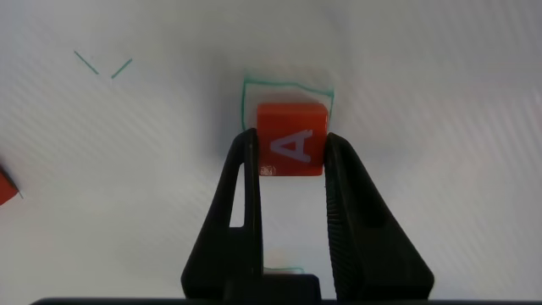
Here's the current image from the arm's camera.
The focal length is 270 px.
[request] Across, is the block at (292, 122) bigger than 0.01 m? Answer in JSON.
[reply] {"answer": true}
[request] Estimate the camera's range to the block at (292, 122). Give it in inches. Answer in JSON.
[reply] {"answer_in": 4.4}
